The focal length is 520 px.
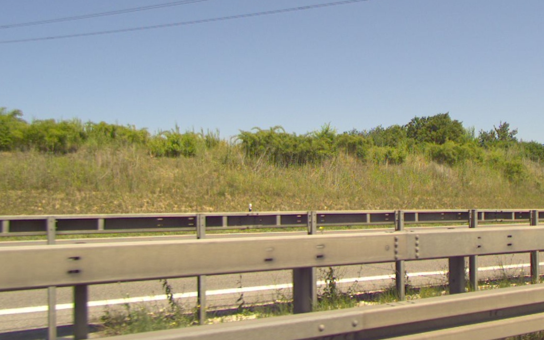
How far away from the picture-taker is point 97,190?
90.9ft

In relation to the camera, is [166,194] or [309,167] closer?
[166,194]

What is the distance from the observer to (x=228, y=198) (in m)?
30.2

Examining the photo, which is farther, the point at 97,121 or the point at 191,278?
the point at 97,121

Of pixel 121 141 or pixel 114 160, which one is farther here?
pixel 121 141

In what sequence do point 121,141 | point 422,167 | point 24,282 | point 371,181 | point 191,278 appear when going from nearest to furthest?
point 24,282 → point 191,278 → point 121,141 → point 371,181 → point 422,167

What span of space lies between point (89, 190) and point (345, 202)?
591 inches

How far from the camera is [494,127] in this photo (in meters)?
70.2

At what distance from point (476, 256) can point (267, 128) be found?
3398 centimetres

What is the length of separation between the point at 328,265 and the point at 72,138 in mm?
30231

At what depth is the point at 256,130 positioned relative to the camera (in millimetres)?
36385

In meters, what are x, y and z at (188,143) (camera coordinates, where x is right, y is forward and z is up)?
(-5.23, 34.08, 1.64)

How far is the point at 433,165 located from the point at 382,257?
39.6 m

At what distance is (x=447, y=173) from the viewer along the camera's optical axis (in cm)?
4042

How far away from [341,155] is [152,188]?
15560 millimetres

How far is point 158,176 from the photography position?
30142mm

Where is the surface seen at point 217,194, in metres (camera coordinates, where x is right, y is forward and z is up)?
(-3.04, 30.19, -1.34)

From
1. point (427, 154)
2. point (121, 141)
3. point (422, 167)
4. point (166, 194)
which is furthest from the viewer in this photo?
point (427, 154)

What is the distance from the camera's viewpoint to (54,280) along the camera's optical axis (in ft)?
8.23

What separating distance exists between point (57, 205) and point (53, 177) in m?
2.12

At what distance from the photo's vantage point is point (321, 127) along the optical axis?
38386 millimetres

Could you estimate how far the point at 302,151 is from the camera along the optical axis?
119 ft

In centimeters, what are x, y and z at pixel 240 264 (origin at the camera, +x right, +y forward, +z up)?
(-17, 292, -51)
